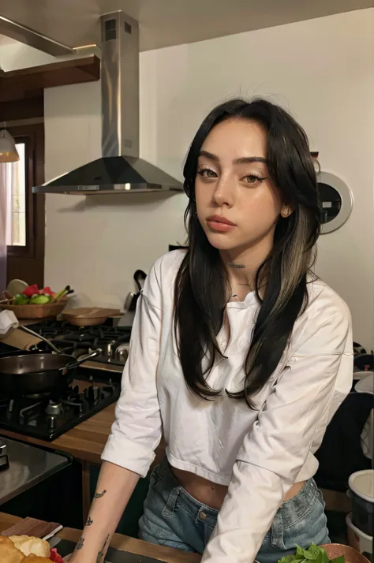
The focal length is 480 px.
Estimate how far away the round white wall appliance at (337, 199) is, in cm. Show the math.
Endpoints: (323, 171), (327, 234)
Actual span ≈ 26.9 cm
Apparent span = √((327 - 323)² + (234 - 171)²) = 63 px
Depth = focal length × actual span / apparent span = 480 × 26.9 / 63 = 205.0 cm
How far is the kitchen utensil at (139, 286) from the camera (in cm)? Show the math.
Endpoints: (141, 269), (127, 312)
Actual span ≈ 22.9 cm
Apparent span = √((141 - 127)² + (312 - 269)²) = 45 px
Depth = focal length × actual span / apparent span = 480 × 22.9 / 45 = 244.3 cm
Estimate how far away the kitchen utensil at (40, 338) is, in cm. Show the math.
Endpoints: (20, 325), (59, 351)
Actual span ≈ 16.7 cm
Apparent span = √((59 - 20)² + (351 - 325)²) = 47 px
Depth = focal length × actual span / apparent span = 480 × 16.7 / 47 = 170.6 cm
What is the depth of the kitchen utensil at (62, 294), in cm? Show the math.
Endpoints: (54, 300), (73, 289)
Actual span ≈ 11.7 cm
Apparent span = √((73 - 54)² + (300 - 289)²) = 22 px
Depth = focal length × actual span / apparent span = 480 × 11.7 / 22 = 255.3 cm
